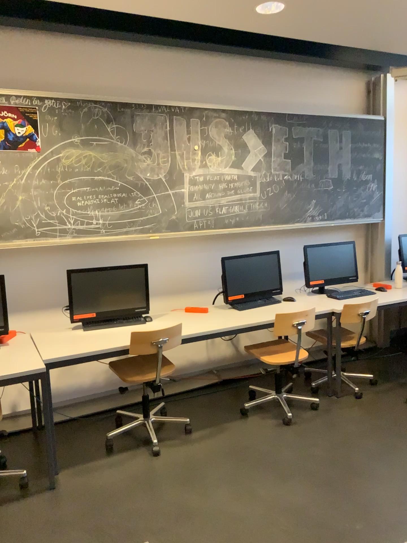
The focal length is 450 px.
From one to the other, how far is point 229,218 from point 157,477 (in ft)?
6.85

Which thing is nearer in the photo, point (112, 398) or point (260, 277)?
point (112, 398)

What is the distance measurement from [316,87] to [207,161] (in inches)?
61.7

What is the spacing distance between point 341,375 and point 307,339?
0.52 m

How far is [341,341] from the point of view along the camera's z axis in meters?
3.75

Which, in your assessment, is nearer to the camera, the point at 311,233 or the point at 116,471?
the point at 116,471

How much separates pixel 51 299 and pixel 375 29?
10.5 ft

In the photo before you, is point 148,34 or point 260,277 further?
point 260,277

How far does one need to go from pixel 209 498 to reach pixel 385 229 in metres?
3.37

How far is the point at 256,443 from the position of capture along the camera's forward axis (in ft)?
9.75

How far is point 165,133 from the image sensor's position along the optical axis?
352 centimetres

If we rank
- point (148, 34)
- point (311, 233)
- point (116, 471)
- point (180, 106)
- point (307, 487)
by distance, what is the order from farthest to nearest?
point (311, 233)
point (180, 106)
point (148, 34)
point (116, 471)
point (307, 487)

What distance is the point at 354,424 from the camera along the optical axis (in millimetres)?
3164

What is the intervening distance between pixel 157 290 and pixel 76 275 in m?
0.87

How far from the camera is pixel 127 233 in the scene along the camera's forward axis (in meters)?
3.45

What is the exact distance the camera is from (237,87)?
4.04m

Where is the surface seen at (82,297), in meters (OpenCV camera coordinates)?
(-0.86, 0.23, 3.23)

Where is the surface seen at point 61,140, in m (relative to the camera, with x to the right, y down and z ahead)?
(-0.99, -0.88, 3.18)

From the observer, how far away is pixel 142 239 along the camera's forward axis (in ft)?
12.2

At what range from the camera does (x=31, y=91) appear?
3238 millimetres

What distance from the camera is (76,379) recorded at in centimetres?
374

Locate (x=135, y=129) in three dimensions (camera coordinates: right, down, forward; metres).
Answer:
(-0.51, -1.03, 3.41)

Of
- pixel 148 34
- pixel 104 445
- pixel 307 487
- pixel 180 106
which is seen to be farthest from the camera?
pixel 180 106
